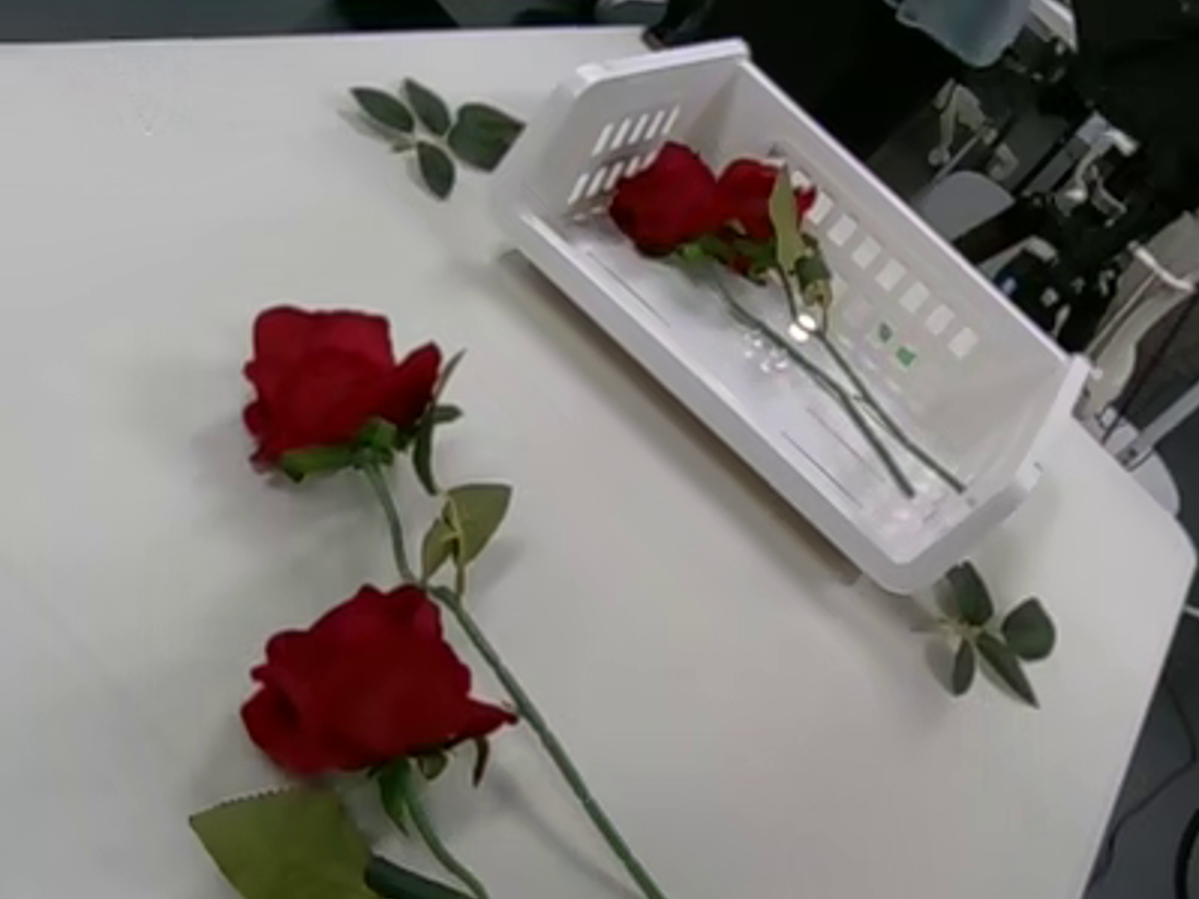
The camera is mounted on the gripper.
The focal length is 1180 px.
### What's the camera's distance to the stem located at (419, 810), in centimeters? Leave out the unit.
45.0

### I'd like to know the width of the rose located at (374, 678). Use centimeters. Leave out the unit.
7.5

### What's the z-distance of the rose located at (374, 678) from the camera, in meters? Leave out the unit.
0.425

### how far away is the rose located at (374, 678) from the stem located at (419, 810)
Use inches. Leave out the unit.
2.4

